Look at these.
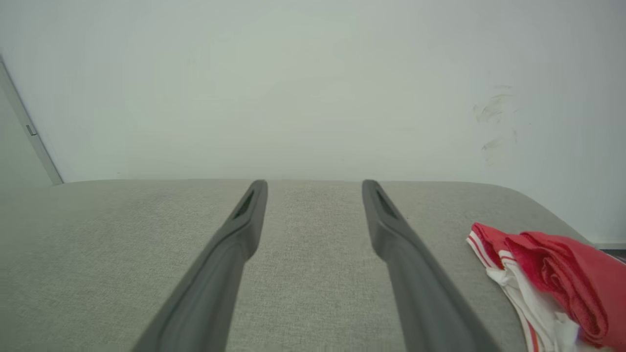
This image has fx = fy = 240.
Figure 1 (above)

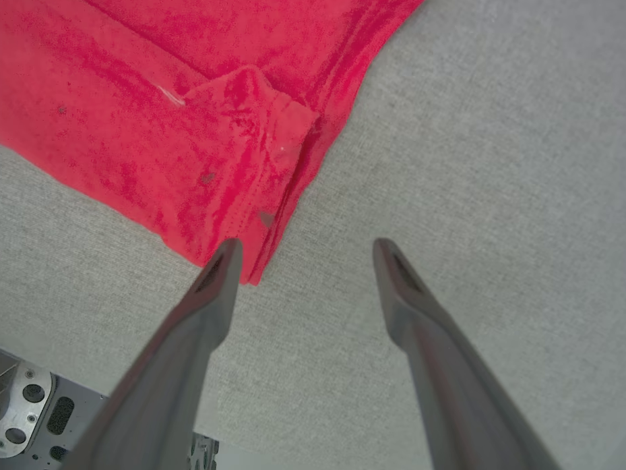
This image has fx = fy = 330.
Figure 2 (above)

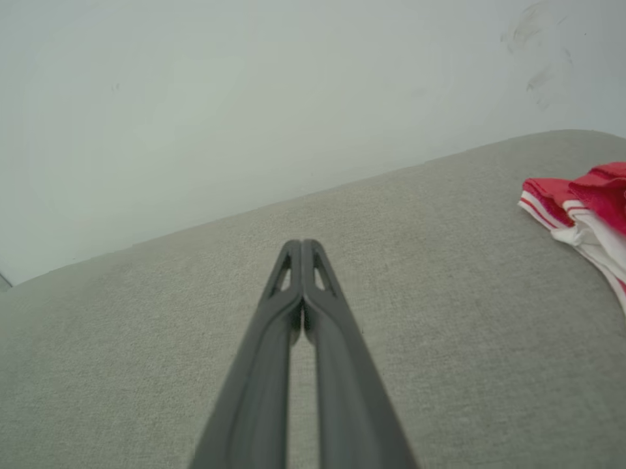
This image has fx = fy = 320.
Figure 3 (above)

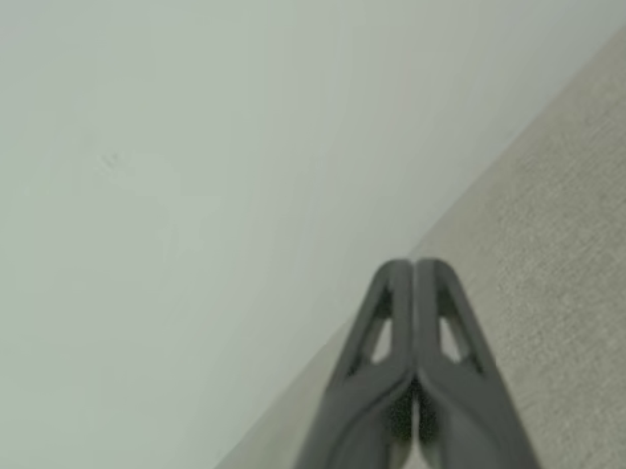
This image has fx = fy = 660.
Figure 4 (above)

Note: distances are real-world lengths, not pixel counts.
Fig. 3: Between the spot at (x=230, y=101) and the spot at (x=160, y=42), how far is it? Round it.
It comes to 16cm.
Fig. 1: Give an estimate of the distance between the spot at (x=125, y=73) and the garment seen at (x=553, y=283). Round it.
Best guess: 95cm.
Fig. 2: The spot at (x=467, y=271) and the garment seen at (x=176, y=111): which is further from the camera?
The spot at (x=467, y=271) is deeper.
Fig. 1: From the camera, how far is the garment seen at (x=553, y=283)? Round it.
That's 20cm.
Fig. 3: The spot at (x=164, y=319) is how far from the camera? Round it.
The camera is 32cm from the spot at (x=164, y=319).
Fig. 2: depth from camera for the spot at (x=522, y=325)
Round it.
About 20cm from the camera.
